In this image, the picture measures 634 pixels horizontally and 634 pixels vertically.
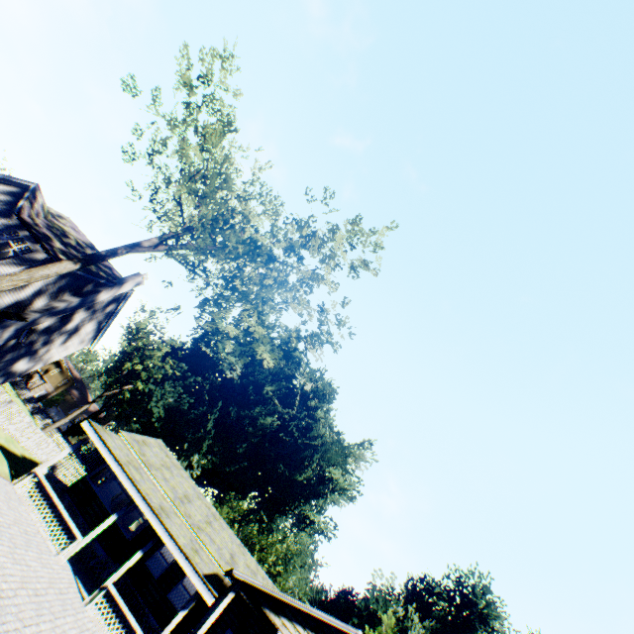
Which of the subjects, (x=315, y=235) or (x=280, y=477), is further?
(x=280, y=477)

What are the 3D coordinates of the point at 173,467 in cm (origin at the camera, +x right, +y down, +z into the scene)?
(-1034, 1084, 2291)

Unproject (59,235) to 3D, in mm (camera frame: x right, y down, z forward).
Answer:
(-20096, -6389, 24781)

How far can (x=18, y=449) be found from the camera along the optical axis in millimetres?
19672

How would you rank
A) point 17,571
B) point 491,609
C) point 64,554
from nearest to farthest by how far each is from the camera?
point 17,571, point 64,554, point 491,609

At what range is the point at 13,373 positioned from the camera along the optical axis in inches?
970

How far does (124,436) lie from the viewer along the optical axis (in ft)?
63.1

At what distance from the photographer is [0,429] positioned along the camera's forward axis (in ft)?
61.2

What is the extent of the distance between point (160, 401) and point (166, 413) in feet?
8.62

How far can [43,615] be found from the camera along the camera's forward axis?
28.6ft

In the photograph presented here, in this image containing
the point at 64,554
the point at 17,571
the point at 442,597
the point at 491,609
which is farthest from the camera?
the point at 442,597

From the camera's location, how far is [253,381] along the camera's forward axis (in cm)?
4994

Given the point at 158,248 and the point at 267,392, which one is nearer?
the point at 158,248

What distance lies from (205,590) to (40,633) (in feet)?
22.6

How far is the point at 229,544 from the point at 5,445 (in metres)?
14.1

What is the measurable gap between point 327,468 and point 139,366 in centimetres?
3009

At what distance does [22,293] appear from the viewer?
20.9m

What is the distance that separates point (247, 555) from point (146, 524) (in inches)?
307

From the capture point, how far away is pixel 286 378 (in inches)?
1932

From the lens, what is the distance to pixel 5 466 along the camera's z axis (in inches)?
579

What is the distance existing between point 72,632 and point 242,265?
20119 millimetres

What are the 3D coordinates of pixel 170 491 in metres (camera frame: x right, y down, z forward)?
(-8.66, 10.37, 18.80)

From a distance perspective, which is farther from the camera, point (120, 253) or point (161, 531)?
point (120, 253)
